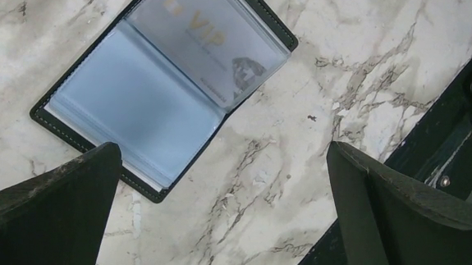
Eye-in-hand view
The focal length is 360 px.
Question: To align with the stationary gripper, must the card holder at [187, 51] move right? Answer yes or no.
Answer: yes

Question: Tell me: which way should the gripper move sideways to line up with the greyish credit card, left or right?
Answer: left

